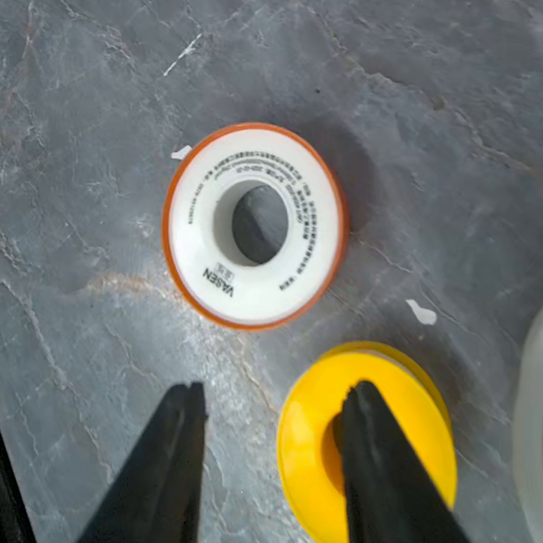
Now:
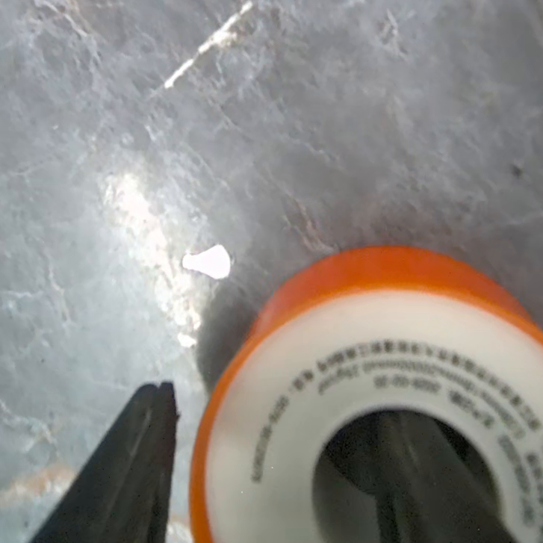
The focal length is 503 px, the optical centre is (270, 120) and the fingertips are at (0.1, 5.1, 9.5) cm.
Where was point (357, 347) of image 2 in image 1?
[229, 157]
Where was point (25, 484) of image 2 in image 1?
[92, 283]
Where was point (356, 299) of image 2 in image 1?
[229, 136]
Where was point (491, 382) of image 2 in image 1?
[281, 162]
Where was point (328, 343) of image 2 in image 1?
[218, 156]
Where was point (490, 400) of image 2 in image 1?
[281, 170]
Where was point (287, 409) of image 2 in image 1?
[202, 189]
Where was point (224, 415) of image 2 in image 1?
[177, 194]
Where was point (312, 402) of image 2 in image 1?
[212, 184]
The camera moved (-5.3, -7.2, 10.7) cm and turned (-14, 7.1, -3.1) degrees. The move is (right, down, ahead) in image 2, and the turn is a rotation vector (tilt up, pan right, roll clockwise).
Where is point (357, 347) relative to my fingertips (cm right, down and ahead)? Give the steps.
Match in image 1: (229, 157)
Lens distortion: small
With the camera's turn undone = (229, 157) rotated by (14, -7.1, 3.1) degrees = (165, 29)
Parallax in y = 29 − 347 = -318 px
Pixels from centre = 29 − 120 = -91 px
Depth = (focal length × move down − pixels from centre × move ahead) ÷ parallax = (503 × (-7.2) − (-91) × 10.7) ÷ (-318) = (-3621.6 − (-973.7)) ÷ (-318) = -2647.9 ÷ (-318) = 8.3 cm
Right of the camera ≈ 1.4 cm
Down from the camera ≈ 3.5 cm
From the fingertips = (right, down, depth) − fingertips = (1.4, 3.5, 8.3) − (0.1, 5.1, 9.5) = (1.3, -1.6, -1.2) cm
Between the fingers? no
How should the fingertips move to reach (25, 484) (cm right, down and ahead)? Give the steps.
Match in image 1: (92, 283)
Lens distortion: small
With the camera's turn undone = (92, 283) rotated by (14, -7.1, 3.1) degrees = (23, 148)
Parallax in y = 148 − 484 = -336 px
Pixels from centre = 148 − 120 = 28 px
Depth = (focal length × move down − pixels from centre × move ahead) ÷ parallax = (503 × (-7.2) − 28 × 10.7) ÷ (-336) = (-3621.6 − 299.6) ÷ (-336) = -3921.2 ÷ (-336) = 11.7 cm
Right of the camera ≈ -5.7 cm
Down from the camera ≈ 7.9 cm
From the fingertips = (right, down, depth) − fingertips = (-5.7, 7.9, 11.7) − (0.1, 5.1, 9.5) = (-5.8, 2.8, 2.2) cm
Between the fingers? no
